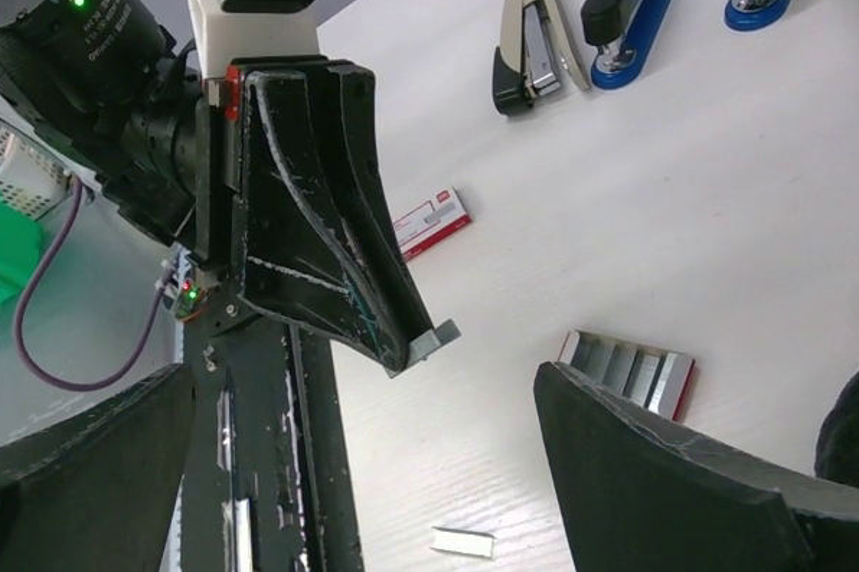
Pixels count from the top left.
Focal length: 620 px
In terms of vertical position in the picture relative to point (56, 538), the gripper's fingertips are further up.
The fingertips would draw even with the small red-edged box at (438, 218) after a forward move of 10.7 inches.
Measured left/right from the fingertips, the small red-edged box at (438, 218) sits 2.1 inches right.
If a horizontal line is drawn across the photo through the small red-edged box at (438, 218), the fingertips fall below it.
